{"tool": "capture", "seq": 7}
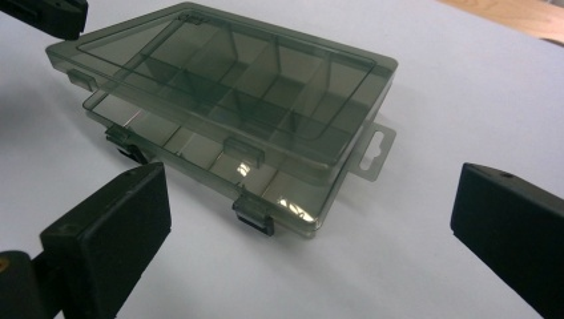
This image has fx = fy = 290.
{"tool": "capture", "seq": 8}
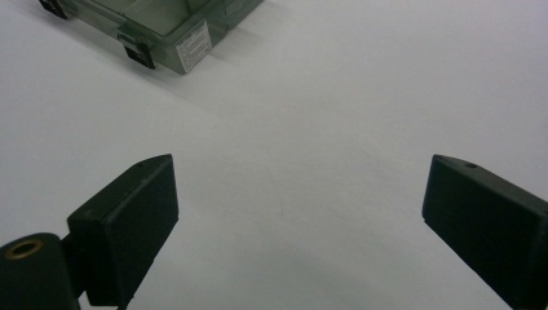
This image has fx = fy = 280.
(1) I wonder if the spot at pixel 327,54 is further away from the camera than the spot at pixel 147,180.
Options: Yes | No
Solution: Yes
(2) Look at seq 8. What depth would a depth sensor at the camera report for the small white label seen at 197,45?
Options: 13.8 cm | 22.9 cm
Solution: 22.9 cm
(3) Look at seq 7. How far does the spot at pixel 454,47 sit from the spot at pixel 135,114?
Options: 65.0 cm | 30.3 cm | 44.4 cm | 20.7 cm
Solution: 30.3 cm
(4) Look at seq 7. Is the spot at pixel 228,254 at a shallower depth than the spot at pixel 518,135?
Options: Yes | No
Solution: Yes
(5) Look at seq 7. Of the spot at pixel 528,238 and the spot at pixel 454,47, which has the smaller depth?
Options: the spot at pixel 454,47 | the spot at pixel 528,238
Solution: the spot at pixel 528,238
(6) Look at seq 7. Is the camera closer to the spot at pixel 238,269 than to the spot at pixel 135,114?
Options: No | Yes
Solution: Yes
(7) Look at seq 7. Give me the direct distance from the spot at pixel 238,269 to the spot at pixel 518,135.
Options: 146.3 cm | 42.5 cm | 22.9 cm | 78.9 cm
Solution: 22.9 cm
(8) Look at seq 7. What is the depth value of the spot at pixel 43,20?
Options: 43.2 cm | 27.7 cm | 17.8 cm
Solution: 17.8 cm
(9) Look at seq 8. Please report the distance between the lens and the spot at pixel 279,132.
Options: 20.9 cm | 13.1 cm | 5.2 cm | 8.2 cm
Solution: 20.9 cm
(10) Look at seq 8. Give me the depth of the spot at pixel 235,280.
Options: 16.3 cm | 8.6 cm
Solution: 16.3 cm
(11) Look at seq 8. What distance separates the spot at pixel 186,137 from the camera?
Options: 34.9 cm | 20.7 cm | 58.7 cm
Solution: 20.7 cm
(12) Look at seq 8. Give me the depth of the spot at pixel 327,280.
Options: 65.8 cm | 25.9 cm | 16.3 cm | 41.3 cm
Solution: 16.3 cm
